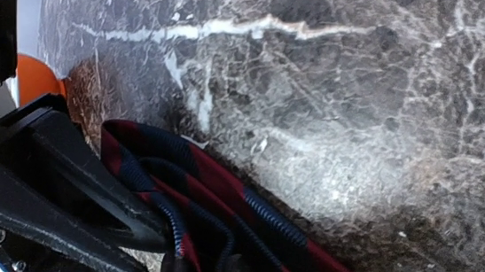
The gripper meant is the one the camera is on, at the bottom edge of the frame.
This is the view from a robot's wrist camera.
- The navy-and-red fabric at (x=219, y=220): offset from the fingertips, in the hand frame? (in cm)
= 0.5 right, 0.7 up, 1.7 forward
